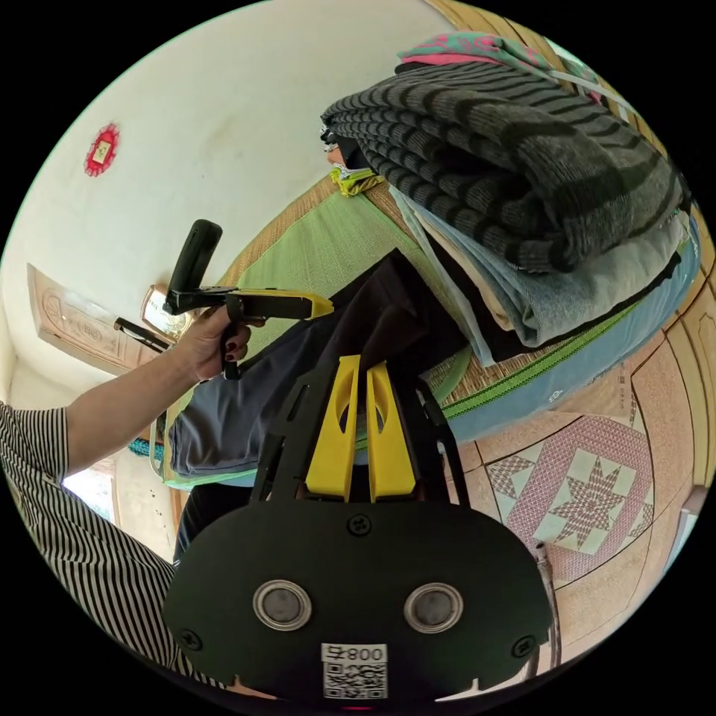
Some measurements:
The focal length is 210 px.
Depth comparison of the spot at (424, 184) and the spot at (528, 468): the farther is the spot at (528, 468).
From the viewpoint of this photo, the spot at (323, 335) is 31 cm away.
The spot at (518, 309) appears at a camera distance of 13 cm.
